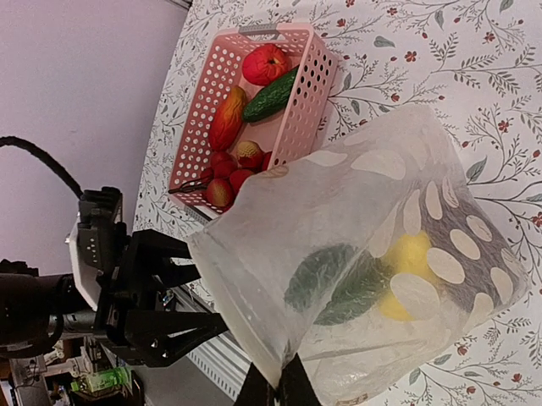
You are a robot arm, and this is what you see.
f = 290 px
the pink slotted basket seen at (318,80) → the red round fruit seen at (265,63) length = 8.8 cm
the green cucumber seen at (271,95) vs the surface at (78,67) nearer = the green cucumber seen at (271,95)
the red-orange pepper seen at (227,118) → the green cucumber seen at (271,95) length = 9.1 cm
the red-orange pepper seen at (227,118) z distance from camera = 44.5 cm
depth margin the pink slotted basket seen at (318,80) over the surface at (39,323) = 18.8 cm
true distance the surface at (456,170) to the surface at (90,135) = 76.7 cm
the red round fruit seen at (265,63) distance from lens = 38.2 cm
